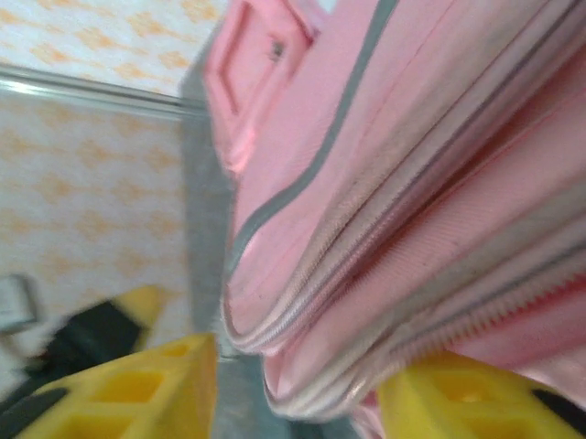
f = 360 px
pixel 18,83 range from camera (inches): 24.7
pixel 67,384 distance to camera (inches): 2.6
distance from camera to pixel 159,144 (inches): 30.2
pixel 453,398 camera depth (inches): 2.8
